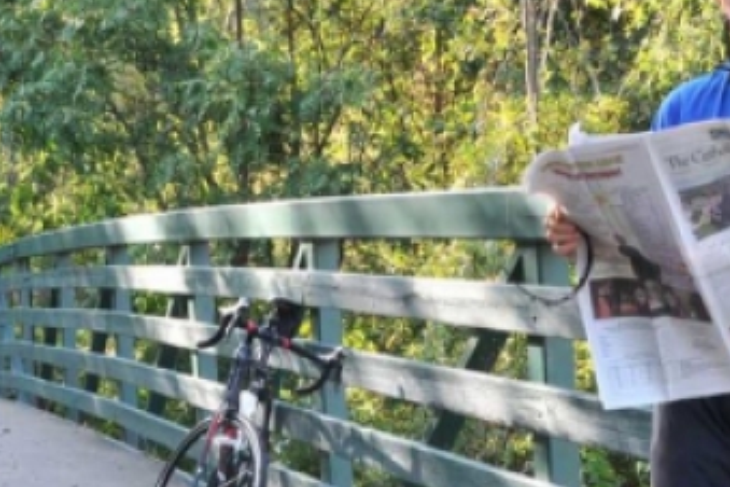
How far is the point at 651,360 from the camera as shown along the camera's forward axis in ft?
11.3

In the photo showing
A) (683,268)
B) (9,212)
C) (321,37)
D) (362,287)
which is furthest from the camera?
(9,212)

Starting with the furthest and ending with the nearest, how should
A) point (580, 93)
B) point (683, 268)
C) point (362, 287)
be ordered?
1. point (580, 93)
2. point (362, 287)
3. point (683, 268)

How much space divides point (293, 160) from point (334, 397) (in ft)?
29.5

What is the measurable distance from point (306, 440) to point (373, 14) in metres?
9.72

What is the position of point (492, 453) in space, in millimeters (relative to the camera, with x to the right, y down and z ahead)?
(655, 1084, 8742)

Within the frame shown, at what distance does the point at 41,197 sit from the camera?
794 inches

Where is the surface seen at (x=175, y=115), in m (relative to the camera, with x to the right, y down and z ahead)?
(-1.86, -1.26, 16.57)

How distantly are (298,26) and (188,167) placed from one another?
91.8 inches

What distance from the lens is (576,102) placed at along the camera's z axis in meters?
13.0

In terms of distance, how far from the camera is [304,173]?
15256 mm

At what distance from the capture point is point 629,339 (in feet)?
11.5

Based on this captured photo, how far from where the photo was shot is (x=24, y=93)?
15.3 meters

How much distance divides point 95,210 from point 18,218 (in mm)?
3582

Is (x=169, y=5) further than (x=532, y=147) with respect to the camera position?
Yes

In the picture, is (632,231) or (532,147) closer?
(632,231)

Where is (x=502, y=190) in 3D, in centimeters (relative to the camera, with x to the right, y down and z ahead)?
(41, -16, 504)

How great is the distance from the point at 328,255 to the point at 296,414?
741 millimetres

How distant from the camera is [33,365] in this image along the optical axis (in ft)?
44.9

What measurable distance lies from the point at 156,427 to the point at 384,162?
695 cm

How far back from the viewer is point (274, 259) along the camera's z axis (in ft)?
50.2

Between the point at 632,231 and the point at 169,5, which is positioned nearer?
the point at 632,231

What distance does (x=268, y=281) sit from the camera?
7.17 meters
